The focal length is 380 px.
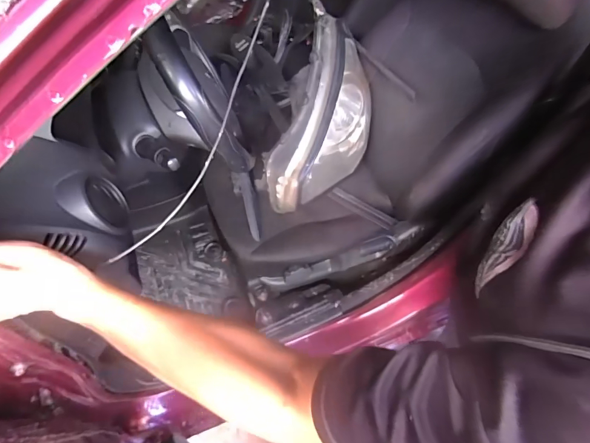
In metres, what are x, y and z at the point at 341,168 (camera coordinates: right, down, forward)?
(0.124, -0.143, 1.011)

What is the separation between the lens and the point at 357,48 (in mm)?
1007

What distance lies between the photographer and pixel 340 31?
3.319 feet

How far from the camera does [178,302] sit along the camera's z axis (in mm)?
1078

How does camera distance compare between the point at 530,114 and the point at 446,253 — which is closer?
the point at 530,114

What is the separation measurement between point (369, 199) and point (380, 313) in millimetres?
317

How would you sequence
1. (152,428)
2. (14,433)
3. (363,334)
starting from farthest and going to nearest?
(363,334) > (152,428) > (14,433)

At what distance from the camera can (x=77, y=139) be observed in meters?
0.565

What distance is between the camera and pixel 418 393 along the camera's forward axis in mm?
246

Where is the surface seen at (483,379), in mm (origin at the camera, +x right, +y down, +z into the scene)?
(114, 96, 239)

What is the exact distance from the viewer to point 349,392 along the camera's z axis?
28.7cm

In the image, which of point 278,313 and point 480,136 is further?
point 278,313

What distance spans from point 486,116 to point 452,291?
0.430m

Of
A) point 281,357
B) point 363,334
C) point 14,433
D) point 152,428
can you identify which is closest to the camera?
point 281,357

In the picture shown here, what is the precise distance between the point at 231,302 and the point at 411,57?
80.7 cm

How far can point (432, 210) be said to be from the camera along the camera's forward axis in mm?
966

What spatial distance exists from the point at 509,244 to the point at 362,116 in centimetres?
78.0

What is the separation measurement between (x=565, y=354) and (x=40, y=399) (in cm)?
68.5

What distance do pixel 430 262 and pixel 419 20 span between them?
1.986ft

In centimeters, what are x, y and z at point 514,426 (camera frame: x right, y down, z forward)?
(10.8, 10.1, 19.7)

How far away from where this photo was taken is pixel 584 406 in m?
0.174

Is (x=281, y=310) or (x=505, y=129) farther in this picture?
(x=281, y=310)

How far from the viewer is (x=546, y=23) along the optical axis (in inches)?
28.70
